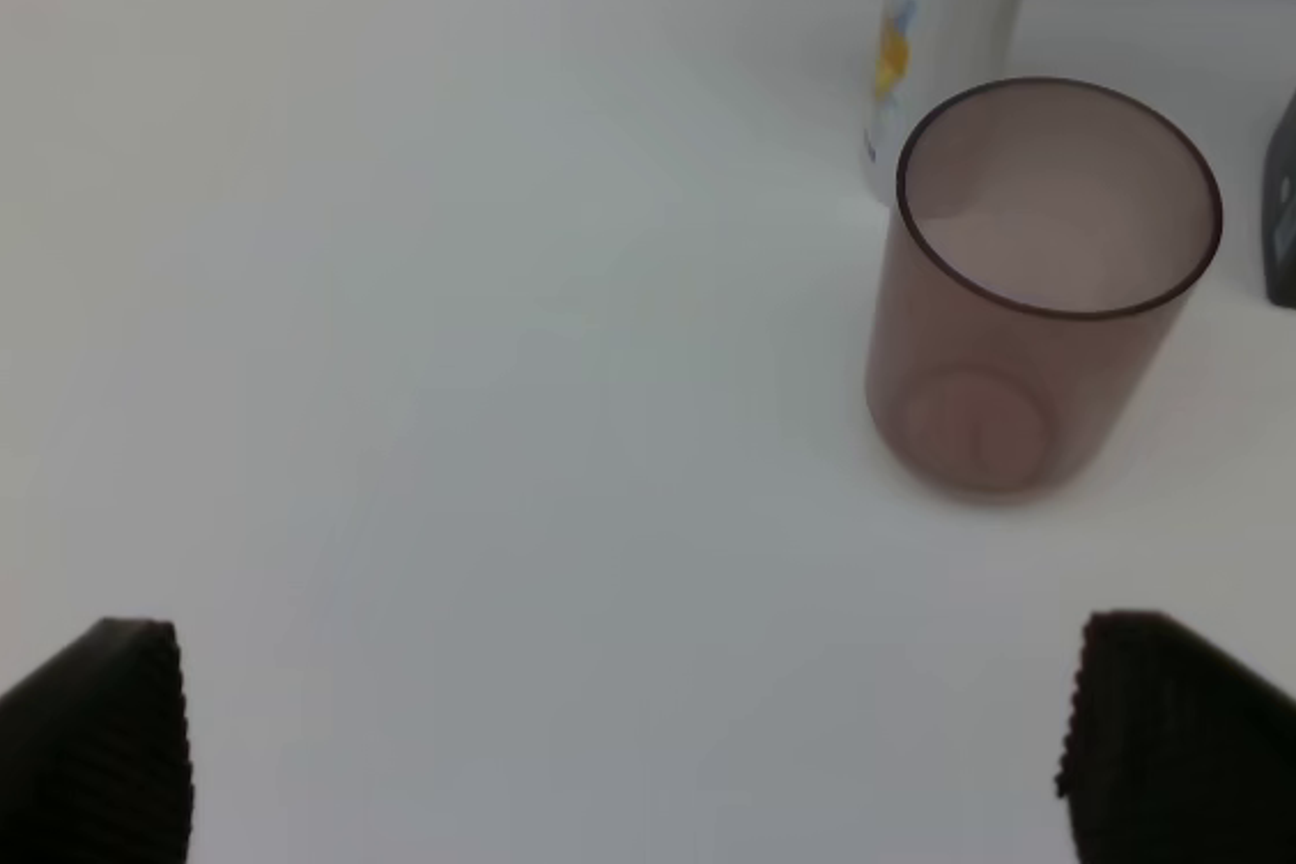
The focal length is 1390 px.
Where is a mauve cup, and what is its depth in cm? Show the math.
Location: (1053, 237)
Opposite edges: (906, 457), (1123, 94)
Span in the image = sqrt((1123 - 906)^2 + (457 - 94)^2) = 423 px
Real span ≈ 10.7 cm
Distance from the camera = focal length * real span / span in the image = 1390 * 10.7 / 423 = 35.2 cm
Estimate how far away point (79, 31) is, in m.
0.511
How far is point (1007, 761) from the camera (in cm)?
33.9
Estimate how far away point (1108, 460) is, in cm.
38.3
